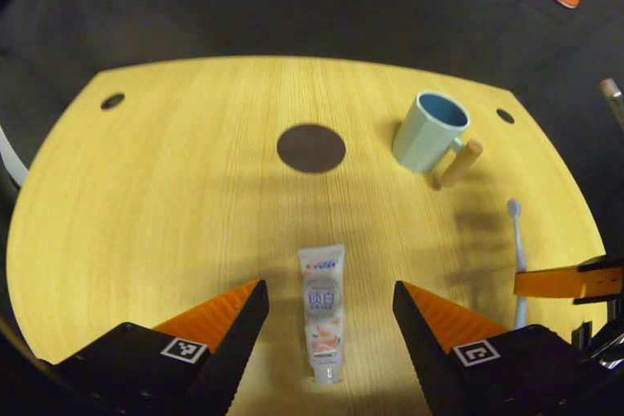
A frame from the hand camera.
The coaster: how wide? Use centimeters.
8.7 cm

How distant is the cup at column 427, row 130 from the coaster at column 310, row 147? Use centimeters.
14.3 cm

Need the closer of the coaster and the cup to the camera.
The cup

